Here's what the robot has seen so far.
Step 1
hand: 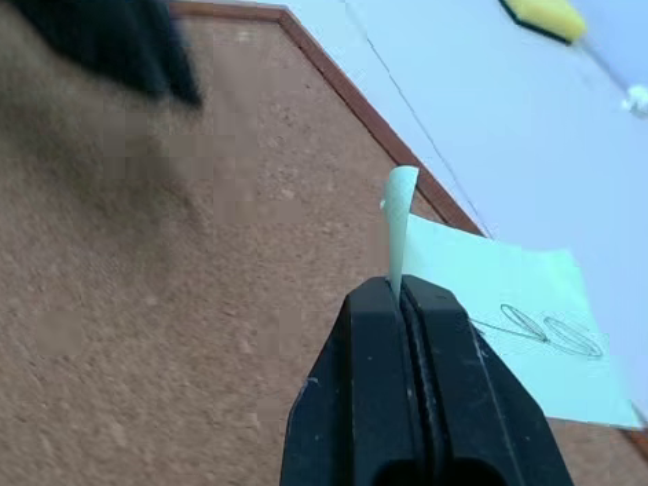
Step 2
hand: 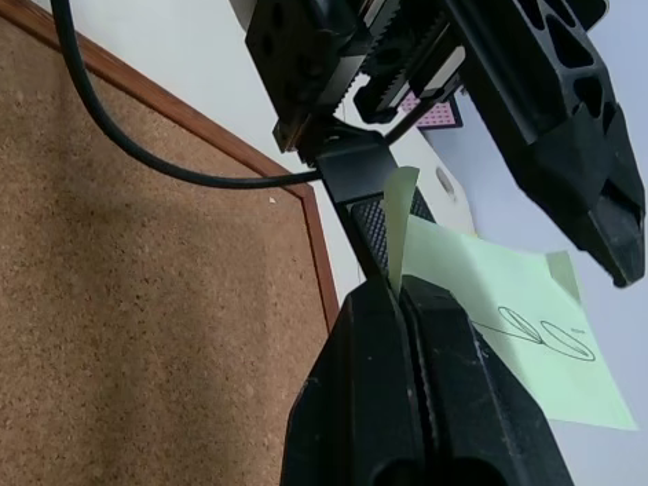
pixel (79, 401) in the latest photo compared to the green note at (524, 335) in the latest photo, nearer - The green note at (524, 335) in the latest photo.
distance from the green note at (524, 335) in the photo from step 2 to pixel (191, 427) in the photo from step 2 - 14.7 centimetres.
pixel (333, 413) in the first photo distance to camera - 6.6 centimetres.
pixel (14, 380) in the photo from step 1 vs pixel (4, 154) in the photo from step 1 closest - Pixel (14, 380) in the photo from step 1.
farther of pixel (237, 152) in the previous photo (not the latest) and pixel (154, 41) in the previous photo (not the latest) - Pixel (237, 152) in the previous photo (not the latest).
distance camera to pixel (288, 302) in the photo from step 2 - 30.8 centimetres.
